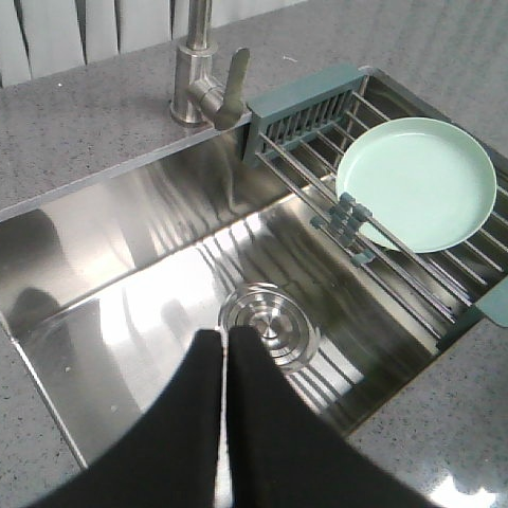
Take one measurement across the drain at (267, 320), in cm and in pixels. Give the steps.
Actual size: about 13.8 cm
Edge pixels: (231, 294), (315, 355)
Size in pixels = sqrt((315 - 231)^2 + (355 - 294)^2) = 104 px
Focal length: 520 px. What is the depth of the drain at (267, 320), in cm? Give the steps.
Depth = focal length * actual size / size in pixels = 520 * 13.8 / 104 = 69.0 cm
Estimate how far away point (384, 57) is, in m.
0.77
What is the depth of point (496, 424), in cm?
42.6
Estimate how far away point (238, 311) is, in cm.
70.7
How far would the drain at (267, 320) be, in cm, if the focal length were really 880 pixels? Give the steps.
Depth = focal length * actual size / size in pixels = 880 * 13.8 / 104 = 116.8 cm
